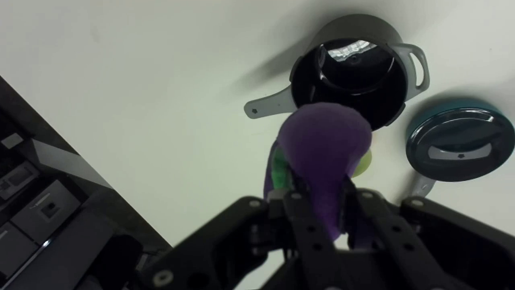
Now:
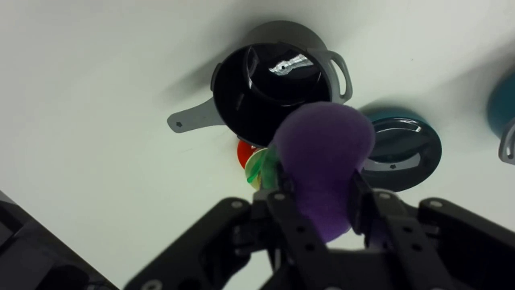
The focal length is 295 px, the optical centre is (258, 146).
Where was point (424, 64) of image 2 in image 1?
[502, 54]
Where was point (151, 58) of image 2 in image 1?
[228, 49]
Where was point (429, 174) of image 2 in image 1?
[499, 165]
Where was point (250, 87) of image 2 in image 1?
[321, 78]
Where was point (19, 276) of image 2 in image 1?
[86, 241]
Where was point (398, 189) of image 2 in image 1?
[463, 178]
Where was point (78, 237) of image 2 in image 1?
[150, 208]
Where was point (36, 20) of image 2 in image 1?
[131, 17]
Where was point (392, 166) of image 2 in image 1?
[461, 156]
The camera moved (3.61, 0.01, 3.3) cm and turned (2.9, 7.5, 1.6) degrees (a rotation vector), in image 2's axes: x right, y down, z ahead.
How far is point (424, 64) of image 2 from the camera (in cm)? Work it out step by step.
Match in image 1: (502, 54)
Lens distortion: small
With the camera's turn undone = (502, 54) rotated by (-2.9, -7.5, -1.6) degrees = (438, 72)
Disparity in x = 438 − 424 = 14 px
Pixels from centre = 438 − 258 = 180 px
Depth = (focal length × move right − pixels from centre × move ahead) / disparity = (295 × 3.61 − 180 × 3.3) / 14 = (1064.95 − 594) / 14 = 470.95 / 14 = 33.6 cm
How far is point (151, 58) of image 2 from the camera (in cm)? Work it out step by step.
Match in image 1: (228, 49)
Lens distortion: small
With the camera's turn undone = (228, 49) rotated by (-2.9, -7.5, -1.6) degrees = (186, 65)
Disparity in x = 186 − 151 = 35 px
Pixels from centre = 186 − 258 = -72 px
Depth = (focal length × move right − pixels from centre × move ahead) / disparity = (295 × 3.61 − (-72) × 3.3) / 35 = (1064.95 − (-237.6)) / 35 = 1302.55 / 35 = 37.2 cm
